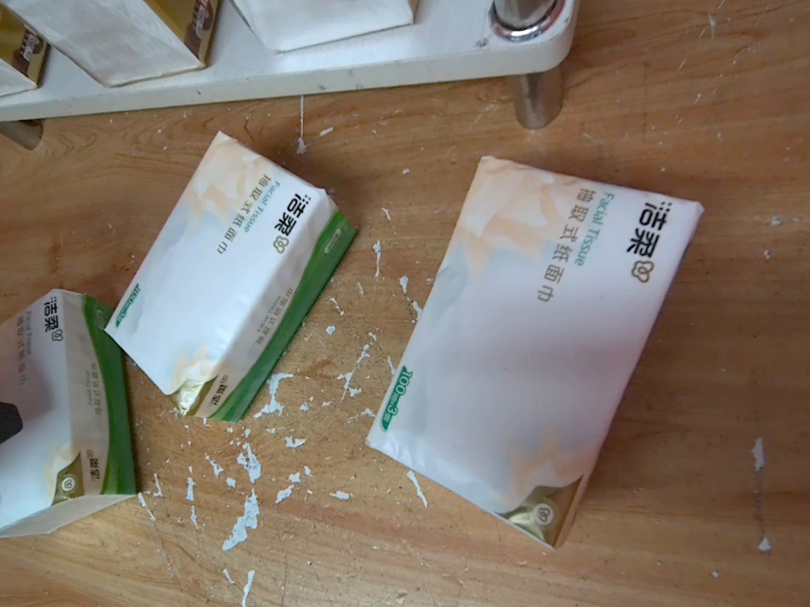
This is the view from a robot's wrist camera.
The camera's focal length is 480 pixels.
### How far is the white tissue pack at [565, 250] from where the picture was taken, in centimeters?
approx. 19.3 cm

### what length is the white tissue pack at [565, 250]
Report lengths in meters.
approx. 0.129 m

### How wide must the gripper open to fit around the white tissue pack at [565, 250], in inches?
approx. 3.3 in

